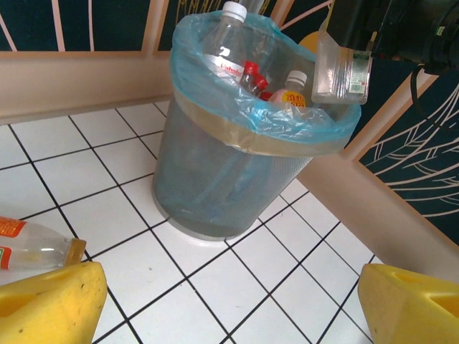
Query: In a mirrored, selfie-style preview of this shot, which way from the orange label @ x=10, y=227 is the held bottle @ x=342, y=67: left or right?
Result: left
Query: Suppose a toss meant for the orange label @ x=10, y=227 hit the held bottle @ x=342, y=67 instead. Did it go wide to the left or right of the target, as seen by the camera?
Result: right
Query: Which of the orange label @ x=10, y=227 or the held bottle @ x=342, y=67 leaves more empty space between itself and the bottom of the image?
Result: the held bottle
